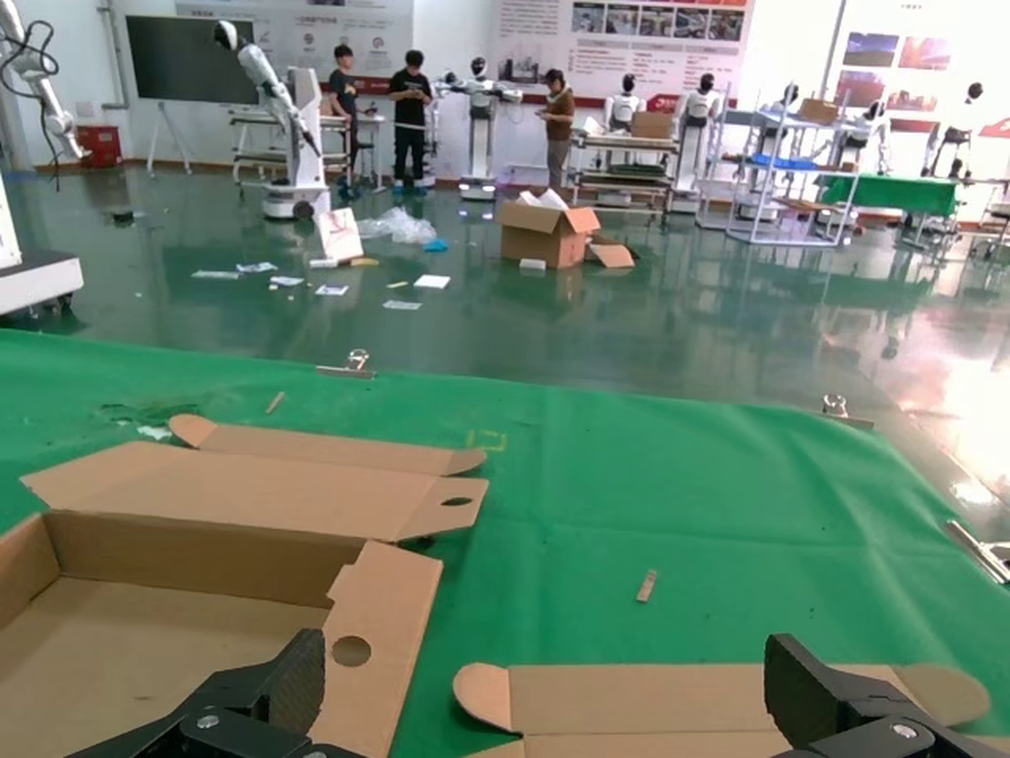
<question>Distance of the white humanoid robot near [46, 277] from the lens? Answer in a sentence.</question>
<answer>The white humanoid robot near [46, 277] sits 269.1 centimeters from the camera.</answer>
